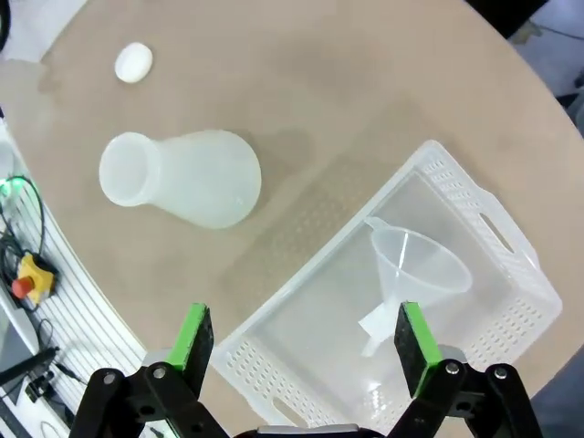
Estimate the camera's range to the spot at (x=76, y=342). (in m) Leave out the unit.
0.582
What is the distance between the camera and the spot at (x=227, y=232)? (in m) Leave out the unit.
0.357
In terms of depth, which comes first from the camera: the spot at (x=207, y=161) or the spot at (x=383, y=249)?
spot at (x=207, y=161)
